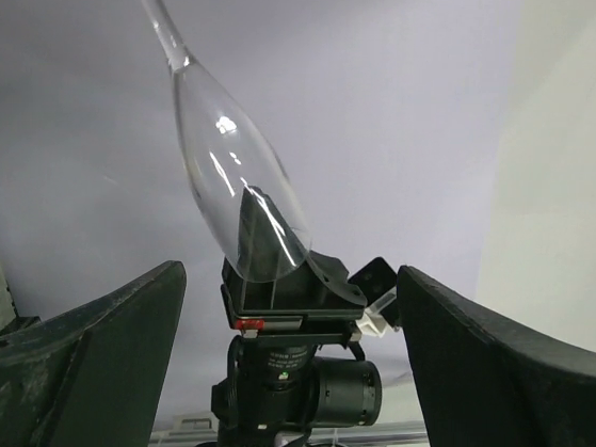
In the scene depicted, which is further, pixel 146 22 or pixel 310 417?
pixel 146 22

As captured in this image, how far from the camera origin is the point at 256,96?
671mm

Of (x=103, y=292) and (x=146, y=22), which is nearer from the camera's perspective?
(x=146, y=22)

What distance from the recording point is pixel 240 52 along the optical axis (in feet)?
2.09

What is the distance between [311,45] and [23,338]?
0.65 m

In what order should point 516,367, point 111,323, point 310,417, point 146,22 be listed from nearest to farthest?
point 516,367
point 111,323
point 310,417
point 146,22

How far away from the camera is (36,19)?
0.60 meters

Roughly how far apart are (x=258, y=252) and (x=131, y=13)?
51.8 centimetres

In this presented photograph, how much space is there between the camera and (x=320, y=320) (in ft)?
1.01

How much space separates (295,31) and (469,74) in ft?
0.99

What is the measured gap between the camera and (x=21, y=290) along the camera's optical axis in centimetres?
74.5

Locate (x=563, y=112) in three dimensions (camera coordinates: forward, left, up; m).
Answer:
(0.768, -0.492, 0.206)

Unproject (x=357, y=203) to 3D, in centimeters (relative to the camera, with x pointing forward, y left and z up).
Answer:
(76.9, -10.9, 3.7)

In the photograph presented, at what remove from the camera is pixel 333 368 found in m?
0.36

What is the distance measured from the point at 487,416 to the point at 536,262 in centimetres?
94.7

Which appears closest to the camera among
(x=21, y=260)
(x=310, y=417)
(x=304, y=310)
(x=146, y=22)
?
(x=304, y=310)

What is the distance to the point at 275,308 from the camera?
0.948ft

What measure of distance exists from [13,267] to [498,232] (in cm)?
92.6

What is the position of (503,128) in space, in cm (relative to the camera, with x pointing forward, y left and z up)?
(76.2, -37.7, 17.4)

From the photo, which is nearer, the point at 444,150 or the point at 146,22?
the point at 146,22

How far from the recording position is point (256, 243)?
257mm

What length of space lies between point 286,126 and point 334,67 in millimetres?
122

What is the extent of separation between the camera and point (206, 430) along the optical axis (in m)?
0.85
